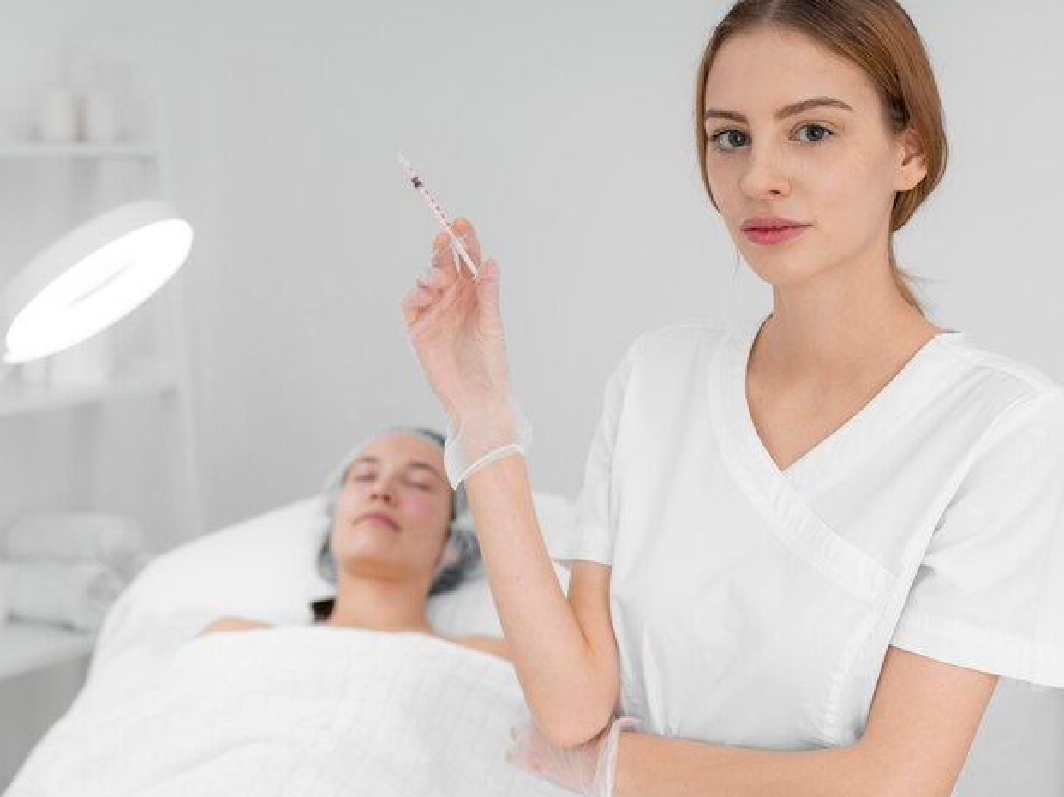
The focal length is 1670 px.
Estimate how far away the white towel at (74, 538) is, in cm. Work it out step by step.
Opposite edges: (3, 536), (147, 552)
Physical size: about 24.0 cm
Size in the image = sqrt((147 - 3)^2 + (552 - 536)^2) = 145 px
Depth = focal length * physical size / size in the image = 1670 * 24.0 / 145 = 276.4 cm
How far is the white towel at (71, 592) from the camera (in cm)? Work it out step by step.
Opposite edges: (3, 584), (126, 586)
Physical size: about 19.9 cm
Size in the image = sqrt((126 - 3)^2 + (586 - 584)^2) = 123 px
Depth = focal length * physical size / size in the image = 1670 * 19.9 / 123 = 270.2 cm
